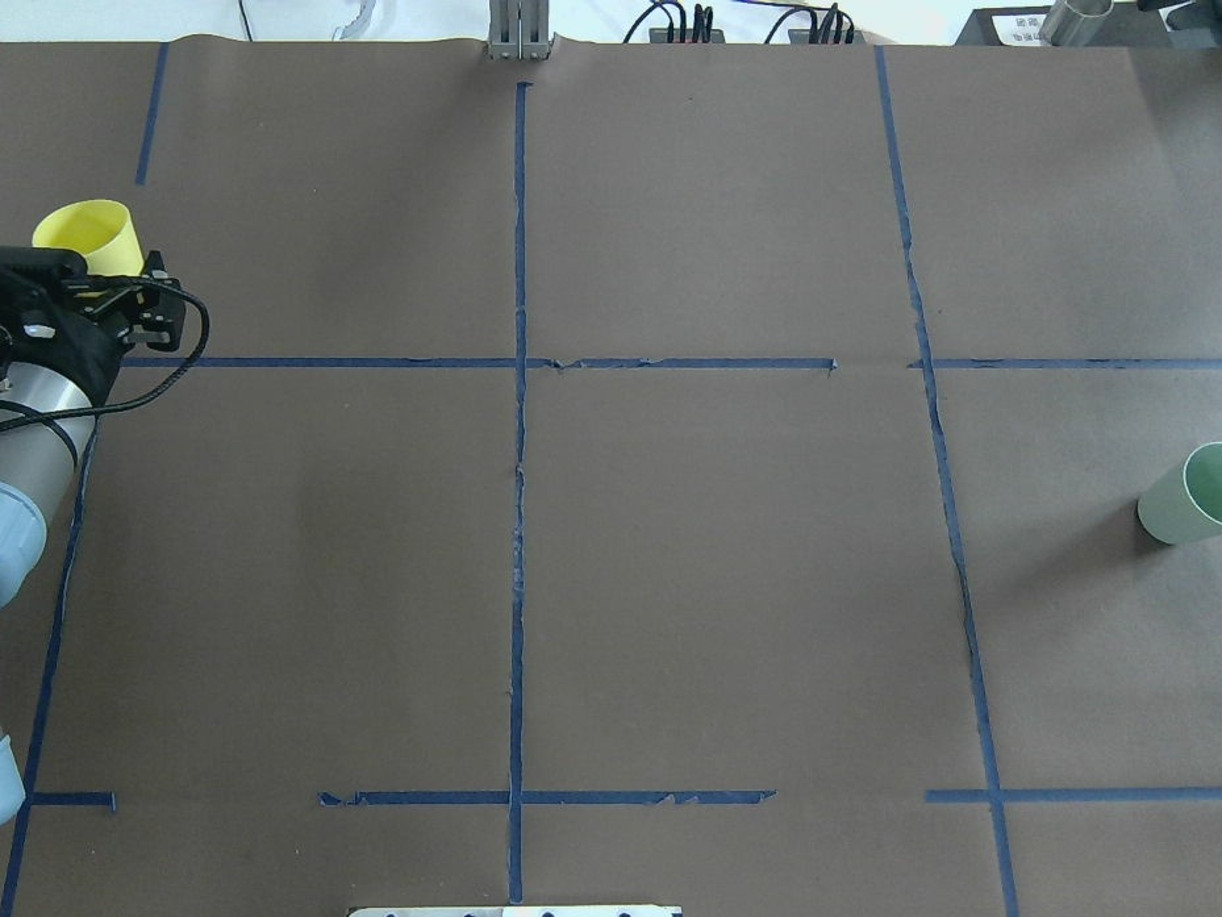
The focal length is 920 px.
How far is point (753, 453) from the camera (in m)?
0.863
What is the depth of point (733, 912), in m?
0.729
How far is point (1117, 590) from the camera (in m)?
0.822
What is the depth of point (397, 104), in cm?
100.9
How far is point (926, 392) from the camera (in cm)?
88.9
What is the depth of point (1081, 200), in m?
0.973
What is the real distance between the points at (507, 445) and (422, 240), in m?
0.245
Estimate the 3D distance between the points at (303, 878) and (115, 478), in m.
0.397
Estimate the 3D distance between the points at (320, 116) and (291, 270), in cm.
19.4
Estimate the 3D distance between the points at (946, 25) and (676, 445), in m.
0.740
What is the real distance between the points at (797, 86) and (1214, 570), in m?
0.639
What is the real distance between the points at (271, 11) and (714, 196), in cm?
65.7
